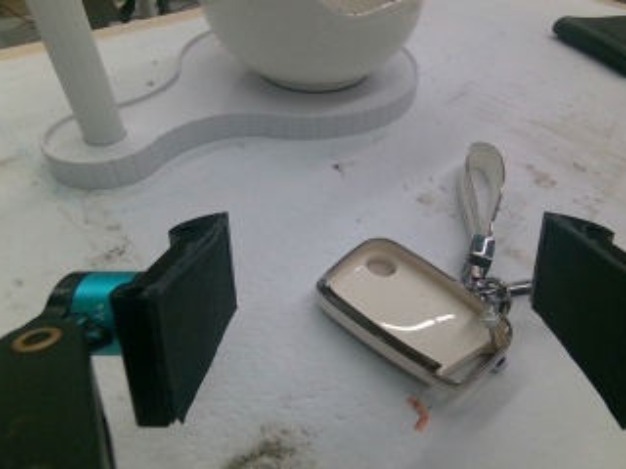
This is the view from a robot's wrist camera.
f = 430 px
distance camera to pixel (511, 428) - 13.4 cm
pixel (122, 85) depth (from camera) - 29.5 cm
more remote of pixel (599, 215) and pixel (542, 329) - Pixel (599, 215)
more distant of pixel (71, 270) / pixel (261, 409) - Pixel (71, 270)
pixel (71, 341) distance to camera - 6.6 cm
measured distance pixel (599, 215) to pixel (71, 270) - 25.1 cm
